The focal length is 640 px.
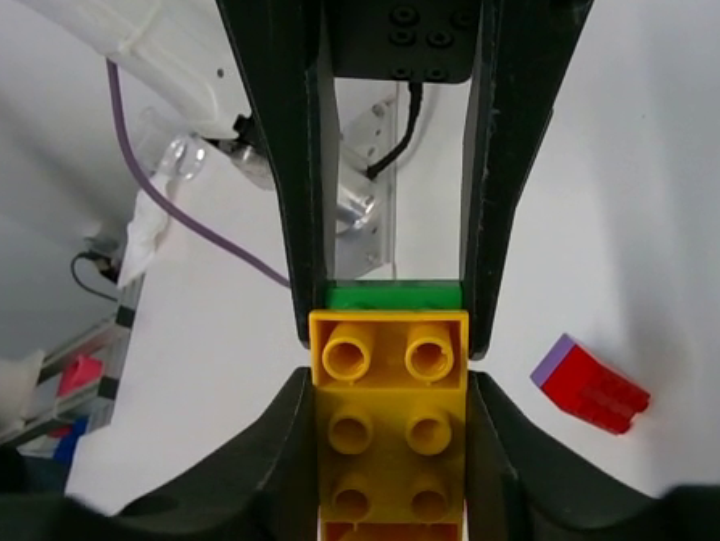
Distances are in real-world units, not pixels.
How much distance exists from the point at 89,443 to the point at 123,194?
580 mm

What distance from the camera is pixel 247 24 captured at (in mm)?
120

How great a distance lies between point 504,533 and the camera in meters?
0.084

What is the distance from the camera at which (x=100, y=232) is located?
4.502ft

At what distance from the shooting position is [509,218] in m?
0.132

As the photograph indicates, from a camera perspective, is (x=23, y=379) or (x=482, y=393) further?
(x=23, y=379)

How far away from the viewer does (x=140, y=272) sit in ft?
3.216

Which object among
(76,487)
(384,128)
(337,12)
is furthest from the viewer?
(76,487)

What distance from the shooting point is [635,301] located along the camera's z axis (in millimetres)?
376

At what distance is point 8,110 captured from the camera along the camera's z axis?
1.104 meters

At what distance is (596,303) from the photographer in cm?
39.5

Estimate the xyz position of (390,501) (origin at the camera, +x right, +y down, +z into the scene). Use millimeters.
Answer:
(6, 48, 130)

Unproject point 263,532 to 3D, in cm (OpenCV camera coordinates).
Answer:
(-1.1, 3.1, 7.5)

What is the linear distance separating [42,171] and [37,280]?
32.1cm

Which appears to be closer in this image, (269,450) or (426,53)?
(269,450)

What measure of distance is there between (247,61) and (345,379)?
0.210 ft

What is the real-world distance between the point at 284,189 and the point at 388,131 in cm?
52.0

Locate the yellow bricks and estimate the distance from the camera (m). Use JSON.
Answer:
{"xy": [392, 464], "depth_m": 0.130}
